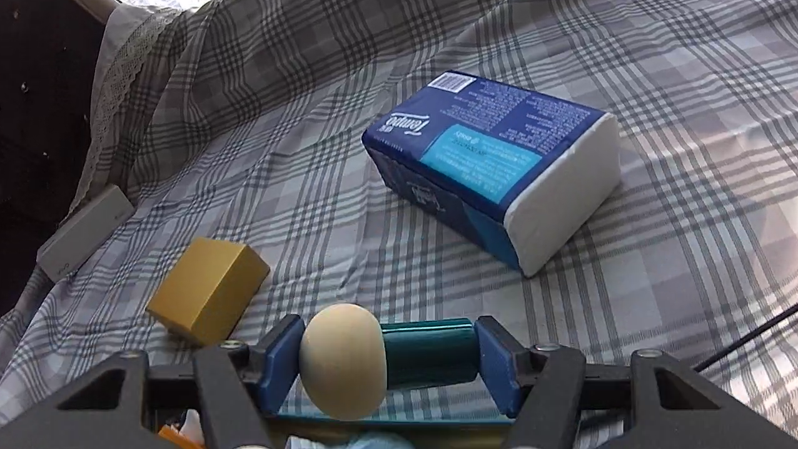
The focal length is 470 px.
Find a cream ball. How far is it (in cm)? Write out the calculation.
Location: (343, 354)
Edge pixels: (299, 362), (386, 362)
Size in pixels = 386 - 299 = 87 px
True size ≈ 2.4 cm
Depth = focal length · true size / size in pixels = 470 · 2.4 / 87 = 13.0 cm
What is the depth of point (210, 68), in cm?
65.0
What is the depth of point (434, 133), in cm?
30.7
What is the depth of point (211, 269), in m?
0.36
